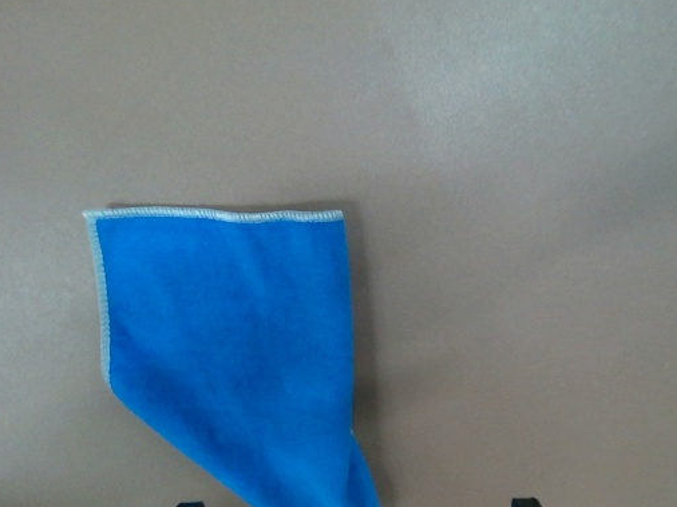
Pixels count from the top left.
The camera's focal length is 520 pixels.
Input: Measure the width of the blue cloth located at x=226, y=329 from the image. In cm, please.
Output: Roughly 17.2 cm
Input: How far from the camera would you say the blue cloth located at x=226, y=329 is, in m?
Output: Roughly 0.358 m
